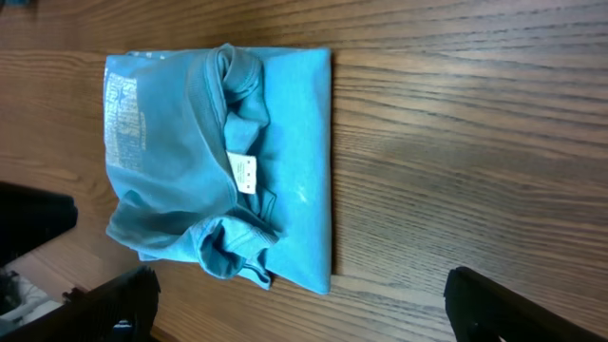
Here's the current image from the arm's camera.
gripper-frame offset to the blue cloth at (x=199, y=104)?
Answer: Left 6.9 cm / up 2.5 cm / forward 13.5 cm
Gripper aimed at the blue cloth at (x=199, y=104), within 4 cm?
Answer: Nope
